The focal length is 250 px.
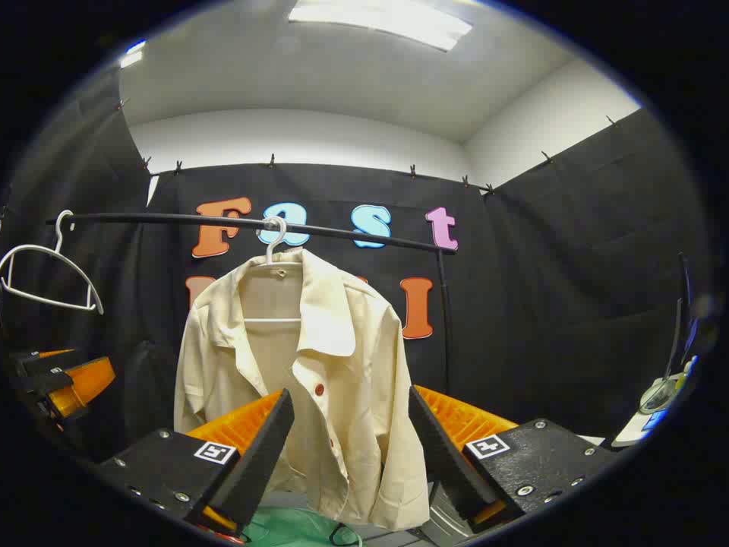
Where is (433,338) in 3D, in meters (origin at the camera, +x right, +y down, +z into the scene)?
(0.336, 0.347, 1.086)

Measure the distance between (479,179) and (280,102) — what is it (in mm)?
2140

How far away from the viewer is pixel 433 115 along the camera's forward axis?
1927 millimetres

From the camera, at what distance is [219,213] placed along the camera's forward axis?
99.5 cm

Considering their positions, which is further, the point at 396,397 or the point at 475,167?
the point at 475,167

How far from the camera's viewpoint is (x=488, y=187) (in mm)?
1466

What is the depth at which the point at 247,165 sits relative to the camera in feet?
3.66

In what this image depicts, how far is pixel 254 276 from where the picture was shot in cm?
38.0

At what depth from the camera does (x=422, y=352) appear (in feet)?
3.44

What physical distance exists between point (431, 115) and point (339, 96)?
959 millimetres

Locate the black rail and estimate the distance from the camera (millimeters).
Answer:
[162,219], 314 millimeters

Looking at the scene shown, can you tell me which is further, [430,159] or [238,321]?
[430,159]

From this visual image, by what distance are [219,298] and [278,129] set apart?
6.829ft

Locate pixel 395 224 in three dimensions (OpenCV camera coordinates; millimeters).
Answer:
(158, -280, 1198)

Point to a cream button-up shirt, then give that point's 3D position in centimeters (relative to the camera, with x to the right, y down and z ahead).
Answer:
(314, 380), at (-5.3, 13.2, 23.6)

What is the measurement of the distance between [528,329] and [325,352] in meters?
1.23

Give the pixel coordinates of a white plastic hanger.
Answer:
(273, 244)

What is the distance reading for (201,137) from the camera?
142.0cm

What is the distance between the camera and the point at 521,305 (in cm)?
111.6

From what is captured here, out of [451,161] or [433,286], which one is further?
[451,161]
